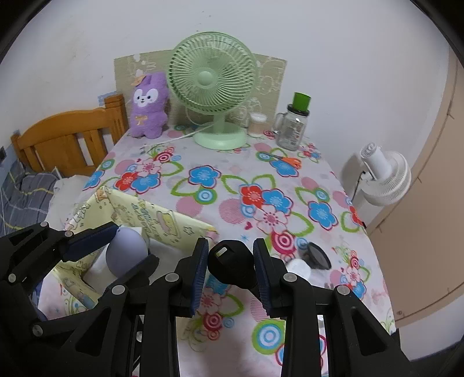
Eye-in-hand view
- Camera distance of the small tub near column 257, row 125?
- 557 mm.
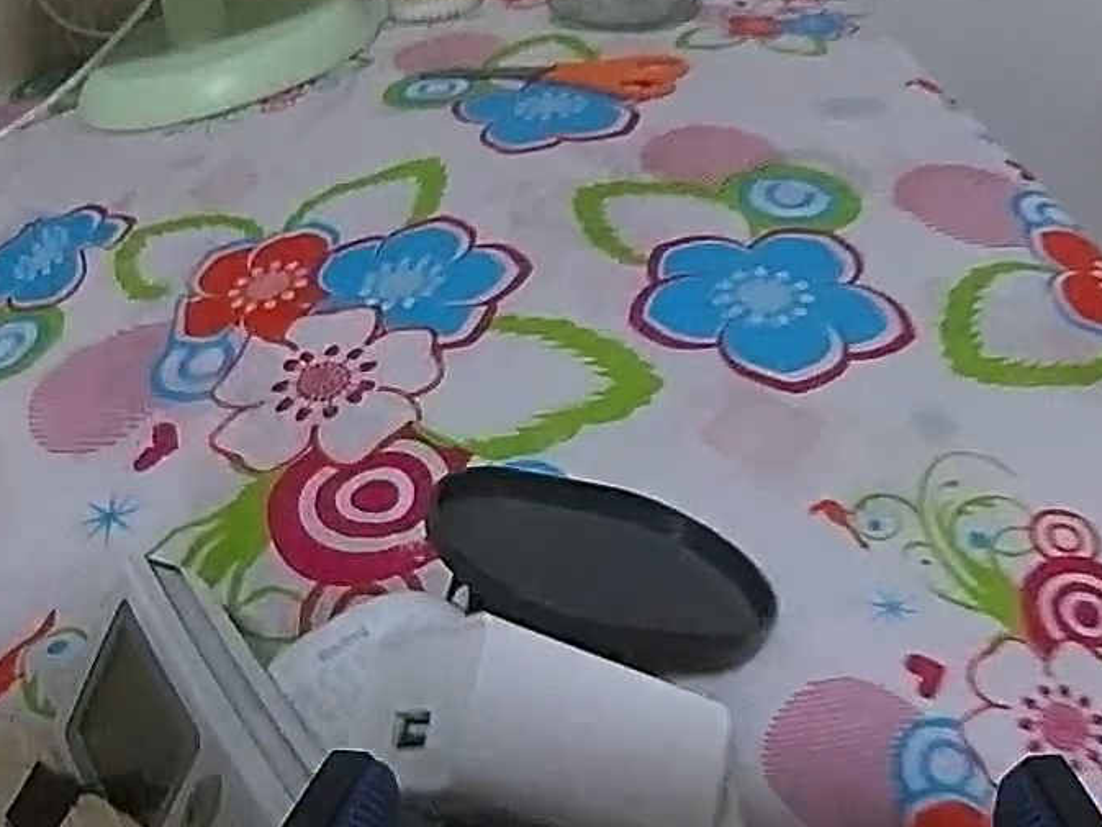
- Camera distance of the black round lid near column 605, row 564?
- 196 mm.
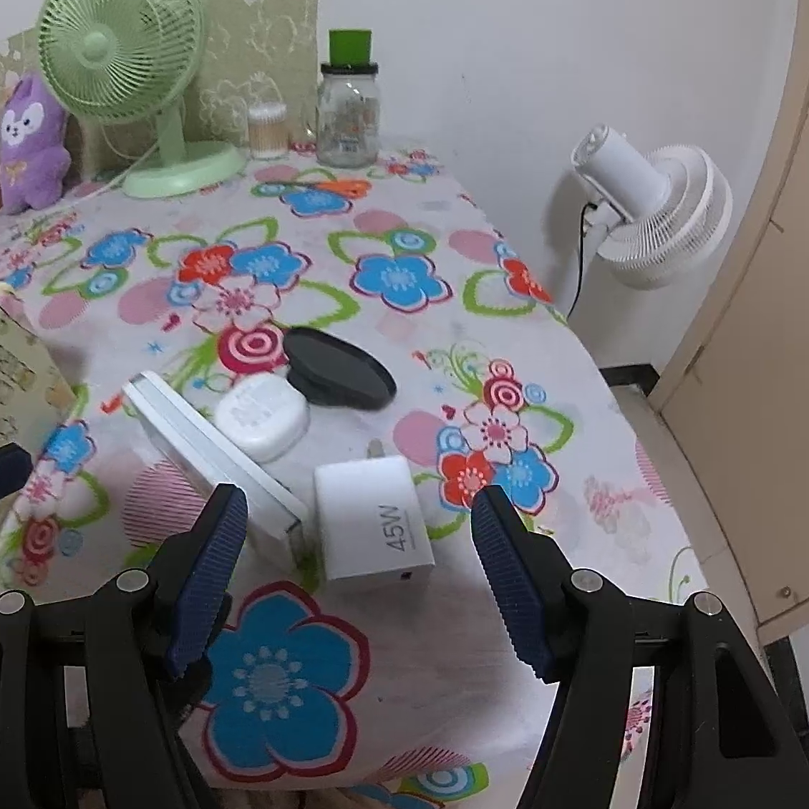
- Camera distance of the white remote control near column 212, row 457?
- 185 mm.
